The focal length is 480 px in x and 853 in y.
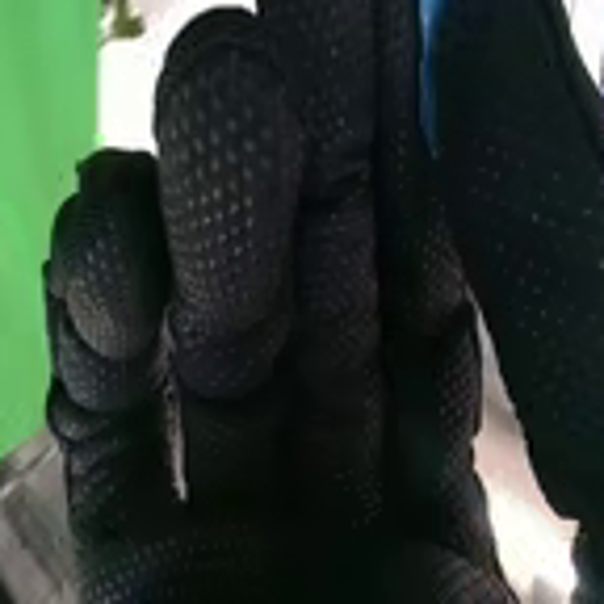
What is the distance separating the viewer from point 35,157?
121.0 cm

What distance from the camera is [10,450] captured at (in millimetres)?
1303

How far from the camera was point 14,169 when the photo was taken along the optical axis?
1.17m

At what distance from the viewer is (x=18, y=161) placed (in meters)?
1.17

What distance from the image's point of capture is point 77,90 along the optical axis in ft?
4.18

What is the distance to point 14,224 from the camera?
1.19 meters
